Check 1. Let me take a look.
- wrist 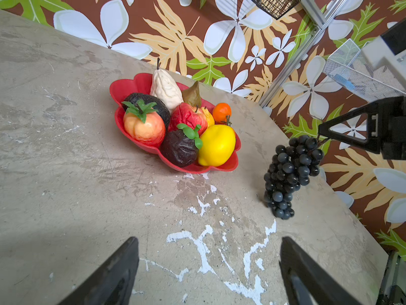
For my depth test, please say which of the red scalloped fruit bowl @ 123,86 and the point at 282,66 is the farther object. The point at 282,66.
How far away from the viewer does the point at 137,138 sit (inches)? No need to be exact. 9 inches.
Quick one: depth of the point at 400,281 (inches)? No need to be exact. 16 inches.
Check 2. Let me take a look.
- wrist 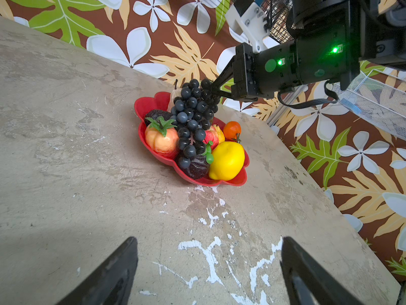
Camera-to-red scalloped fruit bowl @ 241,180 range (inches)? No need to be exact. 13 inches.
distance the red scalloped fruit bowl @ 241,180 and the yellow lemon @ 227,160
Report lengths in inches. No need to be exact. 2 inches.
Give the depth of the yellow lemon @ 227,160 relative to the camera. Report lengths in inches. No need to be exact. 12 inches.
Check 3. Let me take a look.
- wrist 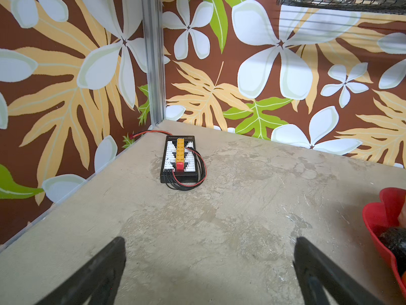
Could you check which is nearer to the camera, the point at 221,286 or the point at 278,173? The point at 221,286.
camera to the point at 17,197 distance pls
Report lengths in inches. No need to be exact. 10 inches.
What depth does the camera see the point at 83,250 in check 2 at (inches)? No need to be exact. 7 inches.
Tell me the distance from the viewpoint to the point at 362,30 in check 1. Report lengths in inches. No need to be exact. 24 inches.
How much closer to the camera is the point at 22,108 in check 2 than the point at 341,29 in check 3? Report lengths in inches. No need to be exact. 4 inches.
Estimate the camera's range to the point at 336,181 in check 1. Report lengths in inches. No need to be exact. 26 inches.
